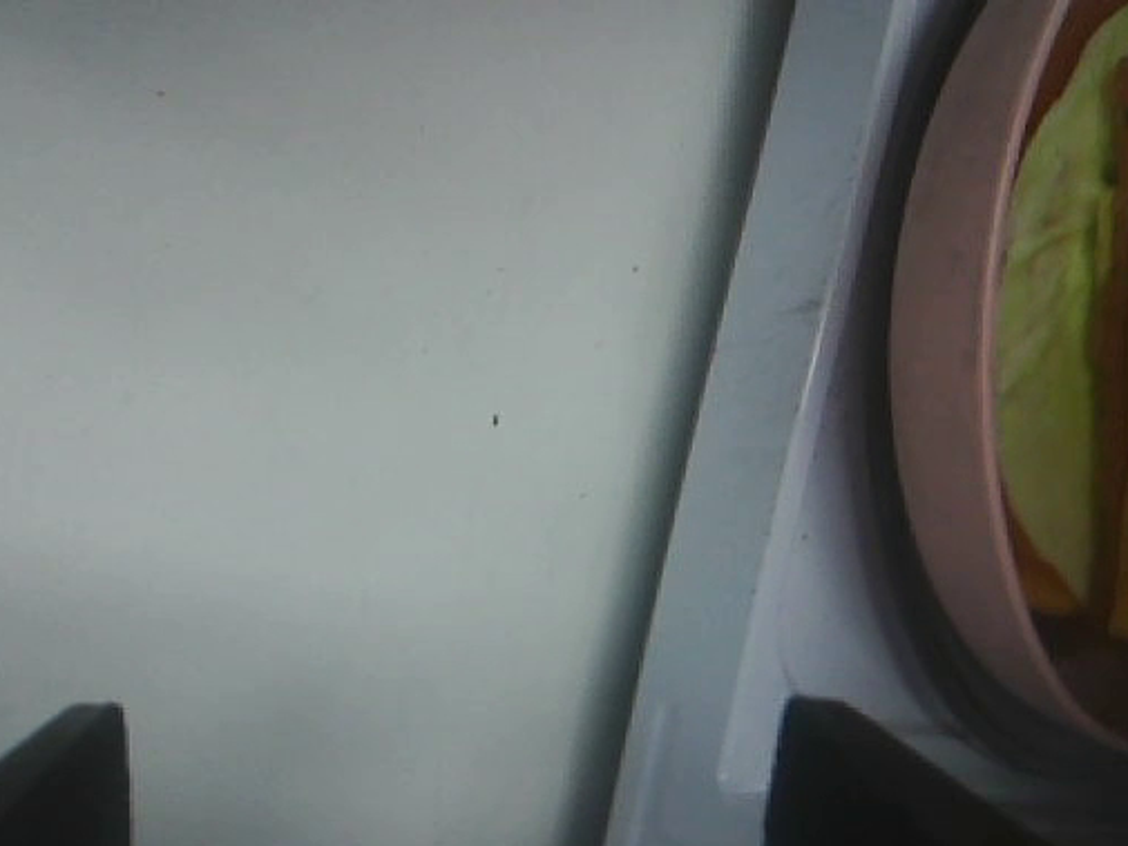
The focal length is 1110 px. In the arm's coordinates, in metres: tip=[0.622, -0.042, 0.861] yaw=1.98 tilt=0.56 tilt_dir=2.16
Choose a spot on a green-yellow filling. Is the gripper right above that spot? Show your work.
Green-yellow filling: at (1055, 380)
Where the gripper would land: (133, 523)
Gap right in the image ~ 0.180 m
Gap up in the image ~ 0.023 m
Image right, in the arm's axes = (cos(yaw), sin(yaw)) = (cos(1.98), sin(1.98)) = (-0.398, 0.917)
Image up, in the arm's axes = (-sin(yaw), cos(yaw)) = (-0.917, -0.398)
Move = gap right * image right + gap up * image up = 0.180 * (-0.398, 0.917) + 0.023 * (-0.917, -0.398) = (-0.093, 0.156) m
New position = tip + move = (0.622, -0.042) + (-0.093, 0.156) = (0.529, 0.114) m
Length of the move = sqrt((-0.093)**2 + 0.156**2) = 0.182 m
Lined up (within 0.02 m)? 0.182 >= 0.02, so no
